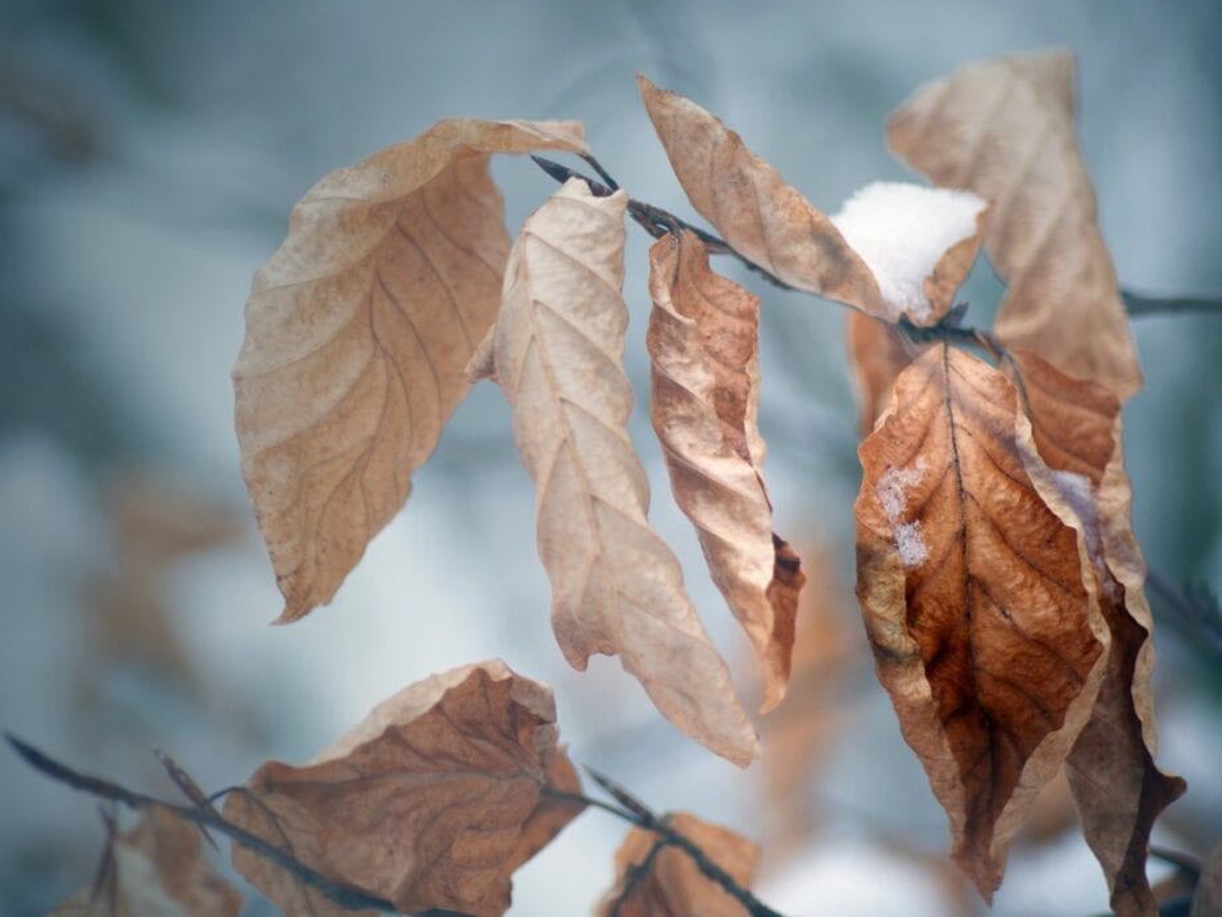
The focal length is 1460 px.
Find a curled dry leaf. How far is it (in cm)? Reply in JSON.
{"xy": [599, 468], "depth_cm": 15.0}
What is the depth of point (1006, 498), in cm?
17.7
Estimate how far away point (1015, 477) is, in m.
0.177
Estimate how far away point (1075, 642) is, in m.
0.174
